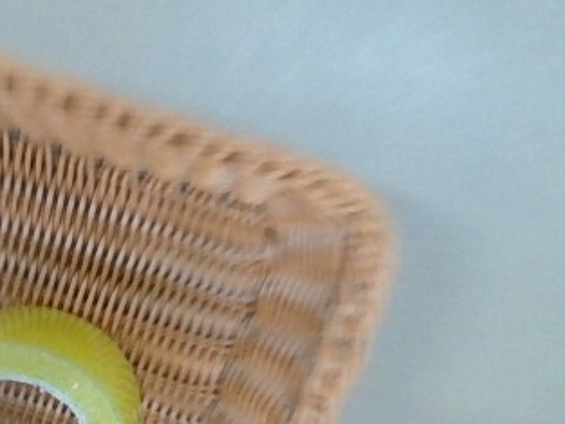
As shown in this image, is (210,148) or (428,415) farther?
(428,415)

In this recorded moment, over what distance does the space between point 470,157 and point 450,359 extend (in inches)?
3.82

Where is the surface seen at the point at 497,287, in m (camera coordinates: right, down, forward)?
(0.099, 0.035, 0.347)

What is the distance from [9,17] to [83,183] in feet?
0.269

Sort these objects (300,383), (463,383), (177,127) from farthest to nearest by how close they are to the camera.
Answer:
(463,383) → (300,383) → (177,127)

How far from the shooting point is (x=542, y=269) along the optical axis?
0.347 meters

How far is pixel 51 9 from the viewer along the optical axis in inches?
11.79

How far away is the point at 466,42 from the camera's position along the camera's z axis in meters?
0.324

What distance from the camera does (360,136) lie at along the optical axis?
32.6 cm

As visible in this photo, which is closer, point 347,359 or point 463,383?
point 347,359

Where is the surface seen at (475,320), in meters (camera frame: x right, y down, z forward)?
(0.090, 0.051, 0.349)

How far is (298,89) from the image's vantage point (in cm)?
31.9

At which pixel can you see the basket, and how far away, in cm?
[296, 311], 30.0 cm

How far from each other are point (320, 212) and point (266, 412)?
0.090 metres

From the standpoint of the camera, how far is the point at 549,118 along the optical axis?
0.334 metres

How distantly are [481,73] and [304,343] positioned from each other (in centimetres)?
14.5

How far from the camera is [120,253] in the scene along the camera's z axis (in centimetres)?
31.8

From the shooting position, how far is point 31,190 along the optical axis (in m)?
0.309

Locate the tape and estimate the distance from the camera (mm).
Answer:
(116, 394), 299 mm
